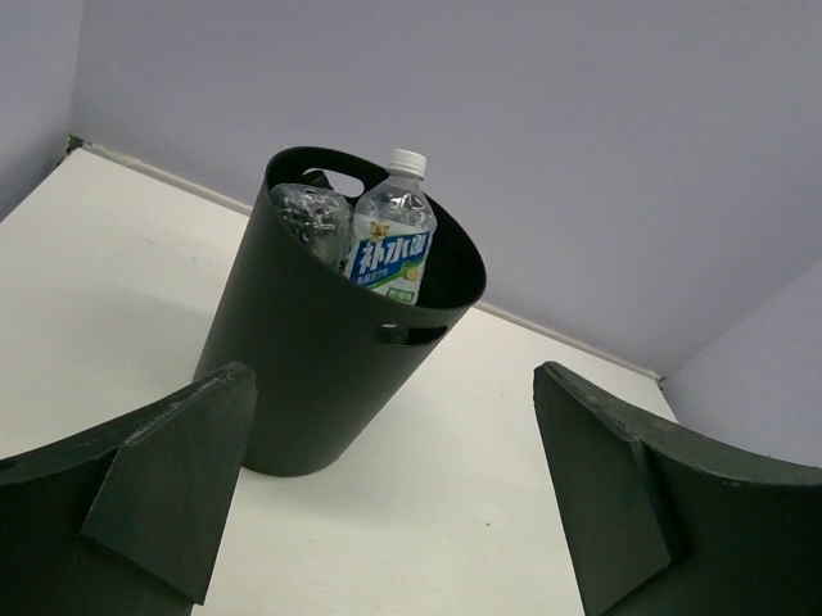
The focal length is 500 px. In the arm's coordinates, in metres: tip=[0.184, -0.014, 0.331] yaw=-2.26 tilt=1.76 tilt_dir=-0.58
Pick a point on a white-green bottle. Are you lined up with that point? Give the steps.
White-green bottle: pixel (394, 221)
Where the gripper would land if lowered straight down: below the picture
Offset right in the picture: about 0.031 m
Offset up in the picture: about 0.244 m
Picture right, in the arm's axes = (cos(yaw), sin(yaw)) = (cos(-2.26), sin(-2.26)) = (-0.636, -0.772)
Picture up, in the arm's axes = (-sin(yaw), cos(yaw)) = (0.772, -0.636)
Move = offset right * picture right + offset up * picture up = 0.031 * (-0.636, -0.772) + 0.244 * (0.772, -0.636) = (0.169, -0.179) m
Target = tip + move = (0.184, -0.014) + (0.169, -0.179) = (0.353, -0.193) m
Distance to move = sqrt(0.169^2 + (-0.179)^2) = 0.246 m
Lined up (within 0.02 m)? 0.246 >= 0.02, so no
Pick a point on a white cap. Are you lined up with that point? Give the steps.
White cap: pixel (406, 161)
Where the gripper would land if lowered straight down: below the picture
Offset right in the picture: about 0.021 m
Offset up in the picture: about 0.272 m
Picture right, in the arm's axes = (cos(yaw), sin(yaw)) = (cos(-2.26), sin(-2.26)) = (-0.636, -0.772)
Picture up, in the arm's axes = (-sin(yaw), cos(yaw)) = (0.772, -0.636)
Move = offset right * picture right + offset up * picture up = 0.021 * (-0.636, -0.772) + 0.272 * (0.772, -0.636) = (0.197, -0.189) m
Target = tip + move = (0.184, -0.014) + (0.197, -0.189) = (0.381, -0.203) m
Distance to move = sqrt(0.197^2 + (-0.189)^2) = 0.273 m
Lined up (within 0.02 m)? 0.273 >= 0.02, so no
